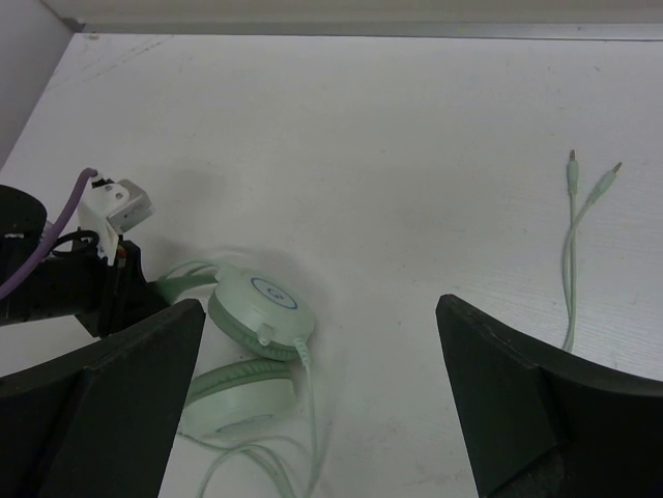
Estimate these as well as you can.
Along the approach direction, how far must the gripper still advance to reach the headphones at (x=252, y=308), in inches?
4.5 in.

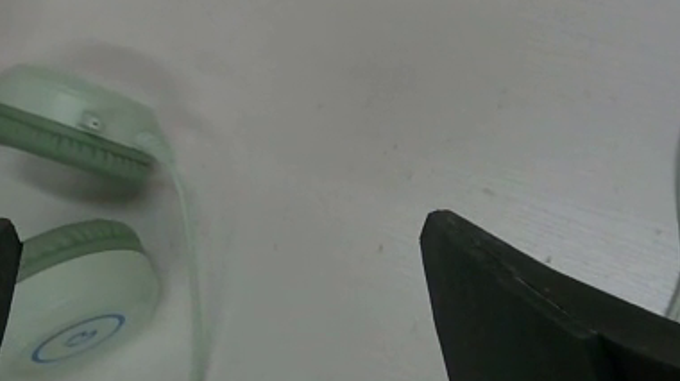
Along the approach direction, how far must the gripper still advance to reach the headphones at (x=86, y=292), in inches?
3.4 in.

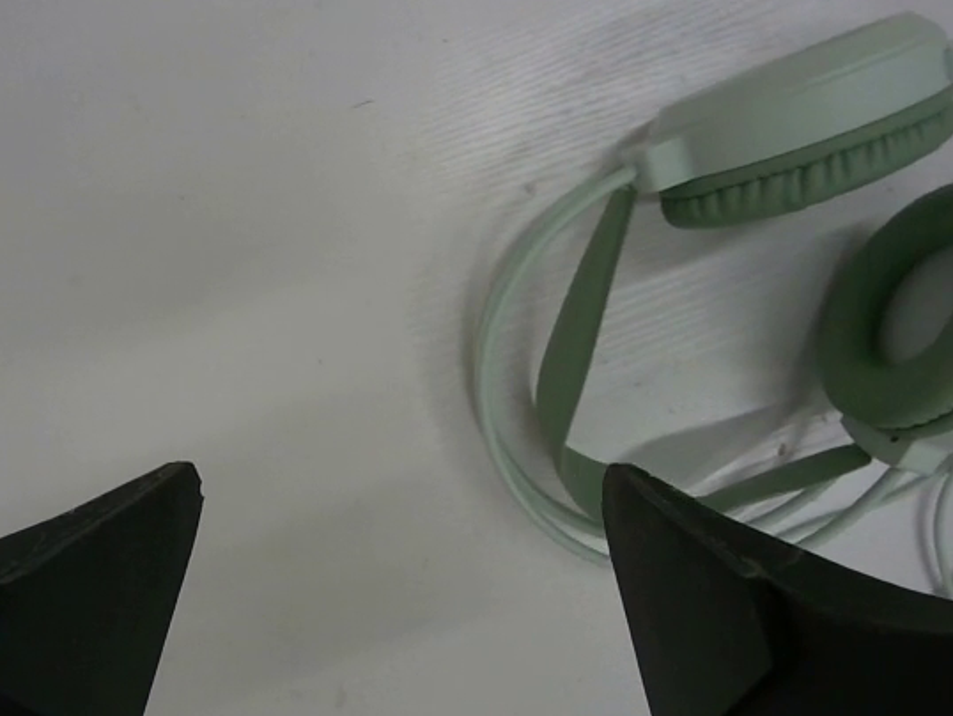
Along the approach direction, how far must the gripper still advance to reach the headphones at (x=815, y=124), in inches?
4.9 in.

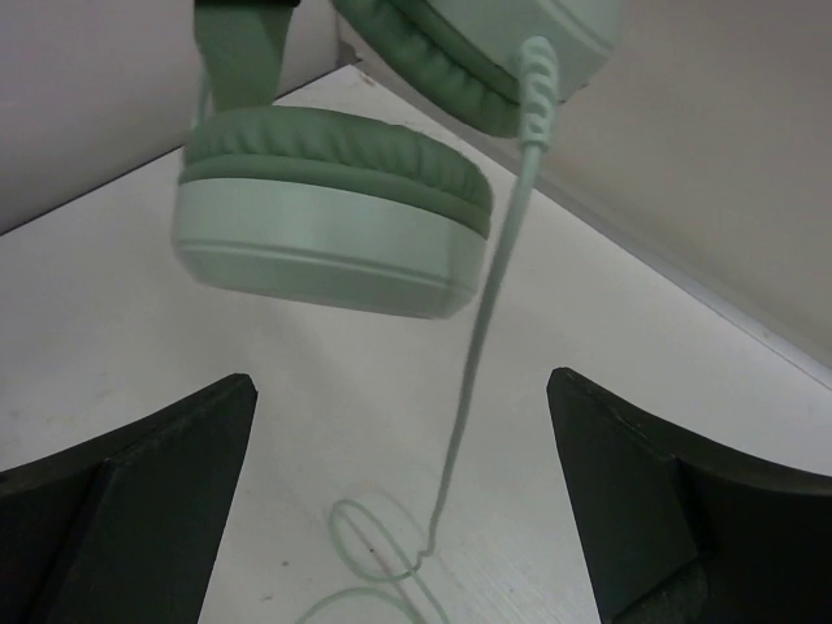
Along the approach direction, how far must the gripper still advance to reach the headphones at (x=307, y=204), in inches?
0.8 in.

